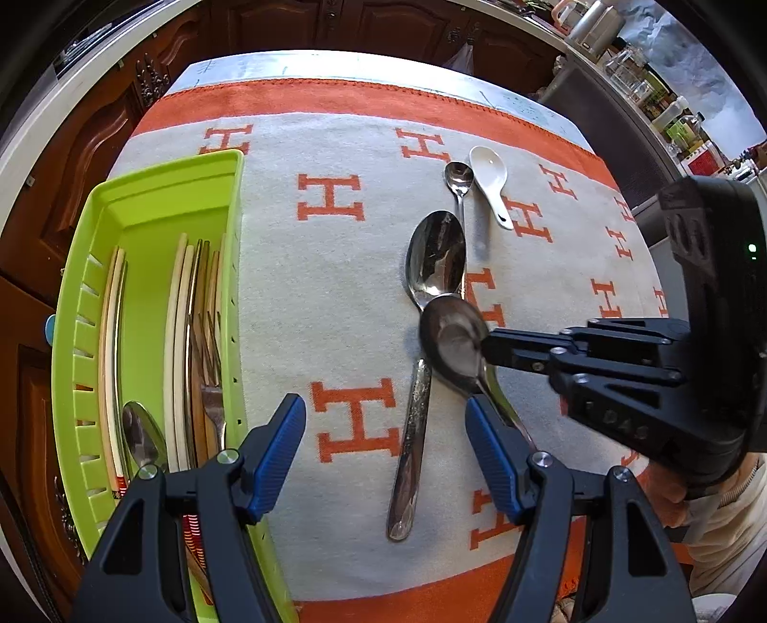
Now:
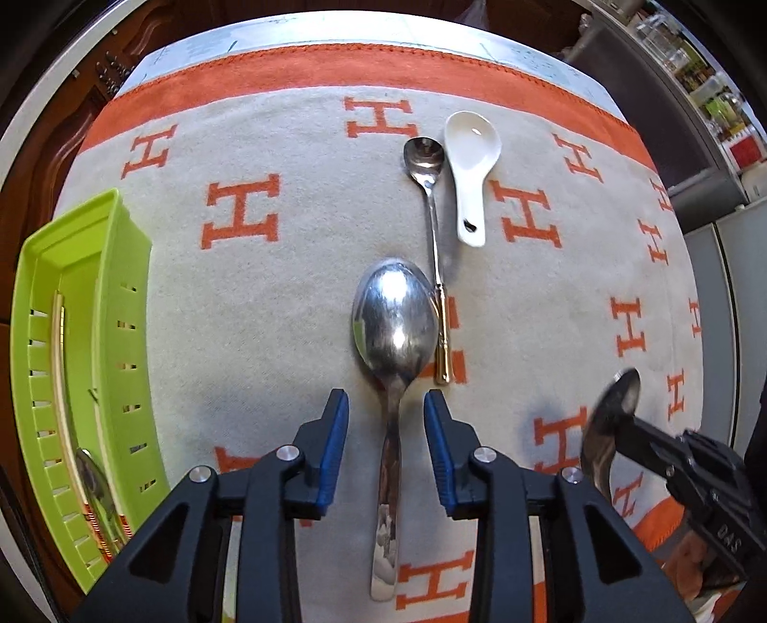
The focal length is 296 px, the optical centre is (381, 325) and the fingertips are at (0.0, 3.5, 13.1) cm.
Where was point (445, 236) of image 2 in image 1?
[477, 230]
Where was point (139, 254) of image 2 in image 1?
[240, 215]
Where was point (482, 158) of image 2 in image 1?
[495, 180]
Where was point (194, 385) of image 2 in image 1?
[294, 326]
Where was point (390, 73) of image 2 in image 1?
[424, 113]
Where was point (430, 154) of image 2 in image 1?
[461, 173]
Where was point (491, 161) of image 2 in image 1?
[502, 182]
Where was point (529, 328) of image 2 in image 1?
[538, 294]
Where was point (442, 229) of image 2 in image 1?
[474, 224]
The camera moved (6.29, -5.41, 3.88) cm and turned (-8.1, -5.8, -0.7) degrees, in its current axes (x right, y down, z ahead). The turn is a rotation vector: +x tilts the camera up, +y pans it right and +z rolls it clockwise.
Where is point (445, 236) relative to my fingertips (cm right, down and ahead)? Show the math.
In image 1: (477, 230)
Lens distortion: too large to triangulate
Depth by eye: about 15.5 cm
Right of the camera: about 3.5 cm
Down from the camera: about -4.9 cm
From the fingertips = (right, down, depth) - fingertips = (3.5, -4.9, 15.5) - (0.0, 3.5, 13.1) = (3.5, -8.4, 2.4) cm
Would closing now pinch that exact spot? no
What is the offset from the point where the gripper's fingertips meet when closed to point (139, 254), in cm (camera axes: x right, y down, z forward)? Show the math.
In image 1: (240, 215)
Lens distortion: too large to triangulate
Depth by eye: about 12.0 cm
Right of the camera: about -13.5 cm
Down from the camera: about -4.0 cm
From the fingertips = (right, down, depth) - fingertips = (-13.5, -4.0, 12.0) - (0.0, 3.5, 13.1) = (-13.5, -7.5, -1.1) cm
Would closing now pinch that exact spot? no
